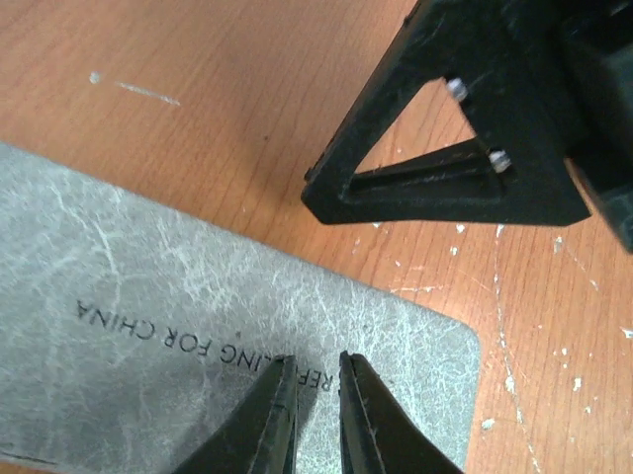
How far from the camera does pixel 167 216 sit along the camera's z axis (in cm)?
10.1

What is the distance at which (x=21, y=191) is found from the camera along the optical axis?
0.091 meters

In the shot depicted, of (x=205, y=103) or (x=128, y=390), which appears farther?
(x=205, y=103)

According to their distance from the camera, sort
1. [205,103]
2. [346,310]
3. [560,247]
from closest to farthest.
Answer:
[346,310], [205,103], [560,247]

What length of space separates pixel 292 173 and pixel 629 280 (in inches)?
7.74

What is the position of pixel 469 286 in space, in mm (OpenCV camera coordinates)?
(71, 22, 175)

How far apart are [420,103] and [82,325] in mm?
177

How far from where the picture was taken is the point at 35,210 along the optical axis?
3.58 inches

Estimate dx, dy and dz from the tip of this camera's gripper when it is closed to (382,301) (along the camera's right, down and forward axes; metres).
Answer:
(0.019, -0.016, 0.020)

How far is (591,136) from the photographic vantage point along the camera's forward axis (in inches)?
3.22

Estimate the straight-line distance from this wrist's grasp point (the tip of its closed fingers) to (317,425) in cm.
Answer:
1.5

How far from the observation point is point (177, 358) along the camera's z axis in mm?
94

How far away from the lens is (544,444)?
0.165m

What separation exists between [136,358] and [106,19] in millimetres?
138

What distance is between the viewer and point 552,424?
6.66 inches

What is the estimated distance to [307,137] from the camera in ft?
0.553

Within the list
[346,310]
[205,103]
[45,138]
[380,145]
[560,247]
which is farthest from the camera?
[560,247]

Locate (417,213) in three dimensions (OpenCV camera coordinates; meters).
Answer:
(0.032, -0.008, 0.119)

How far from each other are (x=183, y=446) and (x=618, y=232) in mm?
106

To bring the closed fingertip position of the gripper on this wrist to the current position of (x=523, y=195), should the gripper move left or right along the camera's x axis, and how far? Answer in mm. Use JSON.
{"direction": "right", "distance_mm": 51}

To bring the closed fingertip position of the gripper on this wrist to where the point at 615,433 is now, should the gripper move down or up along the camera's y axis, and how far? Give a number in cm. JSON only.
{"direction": "down", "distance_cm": 5.6}

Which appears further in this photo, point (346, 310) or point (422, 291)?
point (422, 291)

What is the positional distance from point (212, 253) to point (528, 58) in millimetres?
84

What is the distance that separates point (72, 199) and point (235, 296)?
0.153ft

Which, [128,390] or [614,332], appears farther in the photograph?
[614,332]

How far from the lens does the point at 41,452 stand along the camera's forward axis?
0.267 ft

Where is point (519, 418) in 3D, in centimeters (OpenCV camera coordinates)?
(8.9, 7.8, 16.5)
